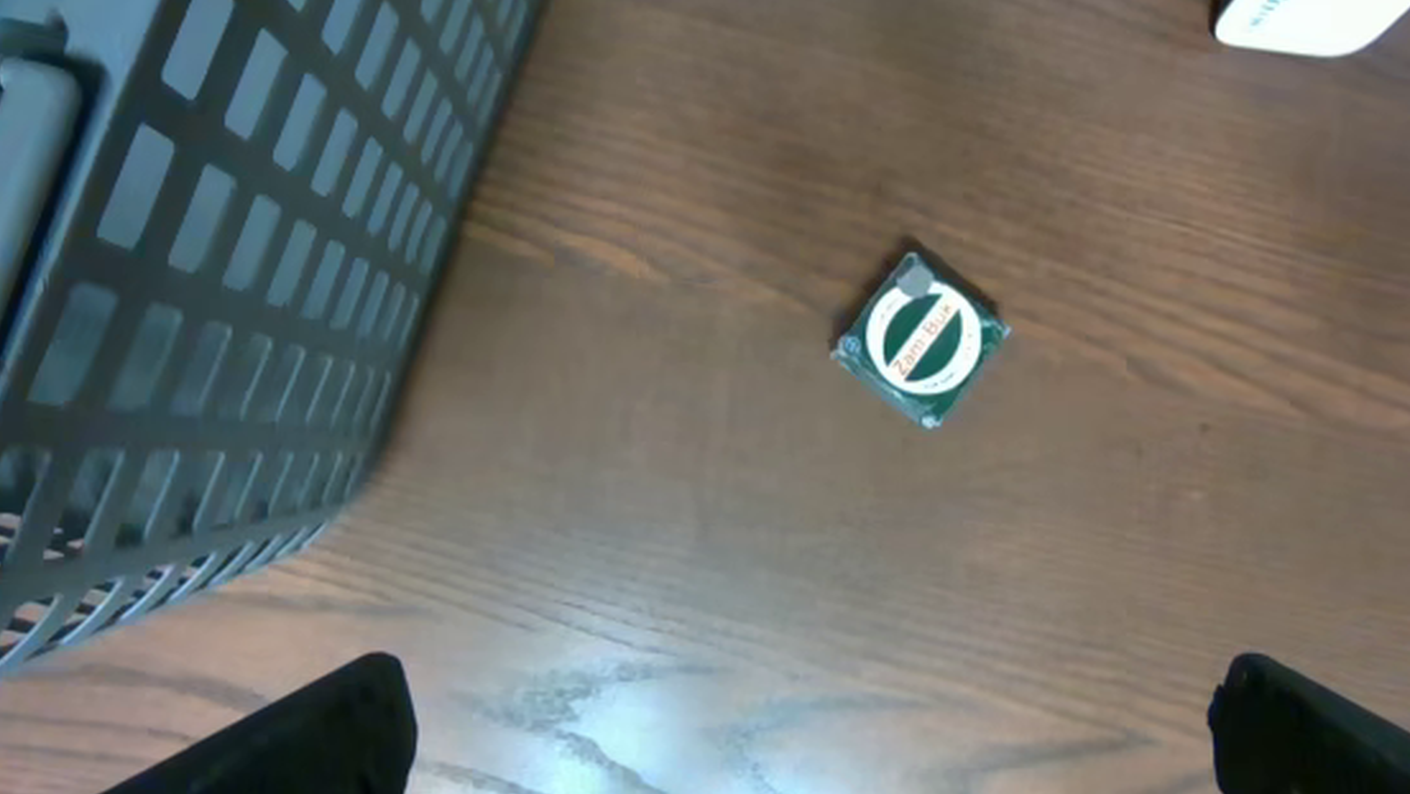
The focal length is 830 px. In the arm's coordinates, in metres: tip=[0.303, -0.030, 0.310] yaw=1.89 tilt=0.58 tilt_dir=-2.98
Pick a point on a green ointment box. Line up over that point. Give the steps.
Green ointment box: pixel (928, 333)
Going straight down, the gripper lands at: (735, 550)
Error right in the image ≈ 0.091 m
Error up in the image ≈ 0.107 m
Image right, in the arm's axes = (cos(yaw), sin(yaw)) = (cos(1.89), sin(1.89)) = (-0.314, 0.949)
Image up, in the arm's axes = (-sin(yaw), cos(yaw)) = (-0.949, -0.314)
Move = error right * image right + error up * image up = 0.091 * (-0.314, 0.949) + 0.107 * (-0.949, -0.314) = (-0.130, 0.053) m
New position = tip + move = (0.303, -0.030) + (-0.130, 0.053) = (0.173, 0.023) m
Distance to move = sqrt((-0.130)^2 + 0.053^2) = 0.140 m
Lined up before the move (within 0.02 m)? 0.140 >= 0.02, so no
